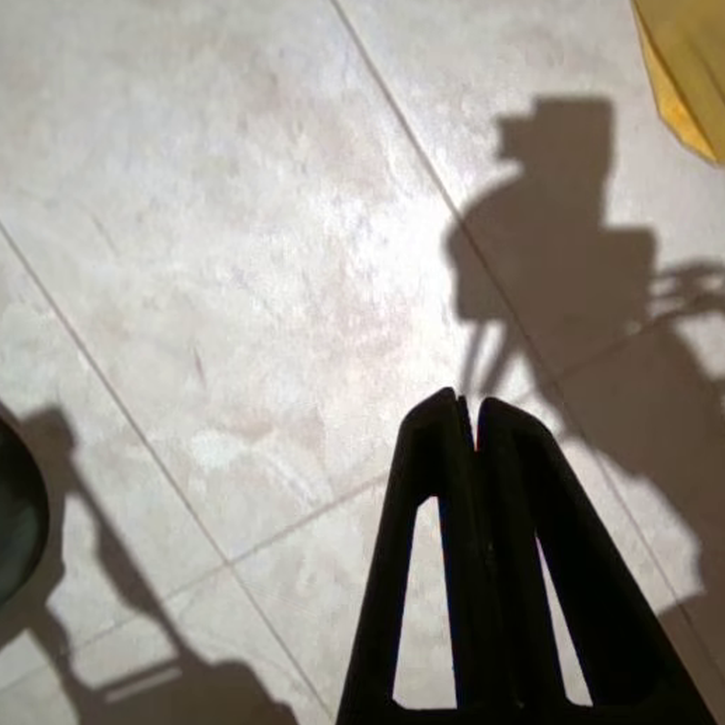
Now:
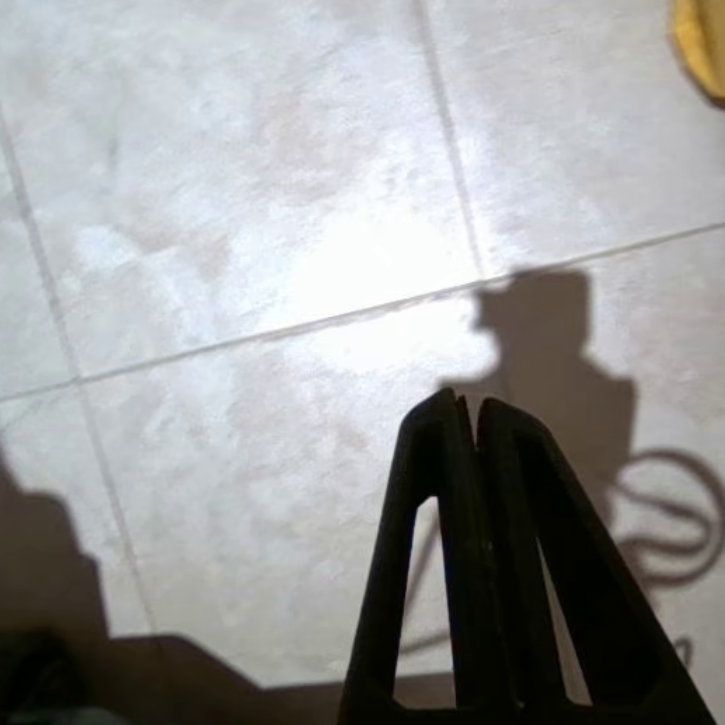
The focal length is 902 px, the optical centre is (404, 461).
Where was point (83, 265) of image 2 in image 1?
[203, 467]
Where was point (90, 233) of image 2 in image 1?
[200, 439]
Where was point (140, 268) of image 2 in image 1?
[251, 456]
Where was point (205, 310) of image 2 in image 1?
[317, 475]
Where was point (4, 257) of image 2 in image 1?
[136, 479]
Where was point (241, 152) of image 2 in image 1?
[308, 334]
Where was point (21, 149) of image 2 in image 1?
[123, 387]
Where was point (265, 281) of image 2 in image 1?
[361, 435]
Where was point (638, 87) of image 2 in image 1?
[643, 169]
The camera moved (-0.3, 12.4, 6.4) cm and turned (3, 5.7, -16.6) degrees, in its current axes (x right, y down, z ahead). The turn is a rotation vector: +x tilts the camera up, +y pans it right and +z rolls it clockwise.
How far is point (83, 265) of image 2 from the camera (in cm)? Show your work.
Same point in image 1: (203, 467)
Lens distortion: small
With the camera's turn undone = (203, 467) rotated by (-3, -5.7, 16.6) degrees = (108, 442)
Shift in y = 442 - 265 = 177 px
Pixels from centre = 442 - 461 = -19 px
Depth = (focal length * move down - pixels from centre * move ahead) / shift = (902 * 12.4 - (-19) * 6.4) / 177 = (11184.8 - (-121.6)) / 177 = 11306.4 / 177 = 63.9 cm
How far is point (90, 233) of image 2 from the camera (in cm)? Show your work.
Same point in image 1: (200, 439)
Lens distortion: small
With the camera's turn undone = (200, 439) rotated by (-3, -5.7, 16.6) degrees = (113, 414)
Shift in y = 414 - 233 = 181 px
Pixels from centre = 414 - 461 = -47 px
Depth = (focal length * move down - pixels from centre * move ahead) / shift = (902 * 12.4 - (-47) * 6.4) / 181 = (11184.8 - (-300.8)) / 181 = 11485.6 / 181 = 63.5 cm
